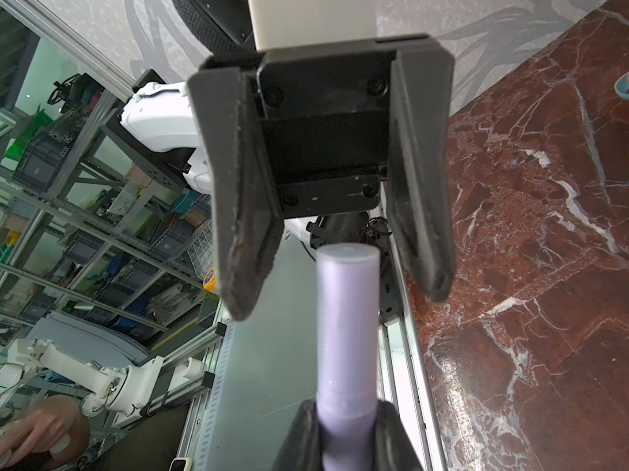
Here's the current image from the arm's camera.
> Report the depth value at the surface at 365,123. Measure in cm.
I'd estimate 13.0 cm.
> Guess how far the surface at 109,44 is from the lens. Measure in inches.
It's 23.7 in away.
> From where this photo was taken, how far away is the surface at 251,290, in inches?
It's about 3.2 in away.
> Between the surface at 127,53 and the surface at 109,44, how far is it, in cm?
2.9 cm
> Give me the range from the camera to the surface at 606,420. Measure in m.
Around 0.221 m.
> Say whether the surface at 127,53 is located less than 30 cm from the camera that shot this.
nope
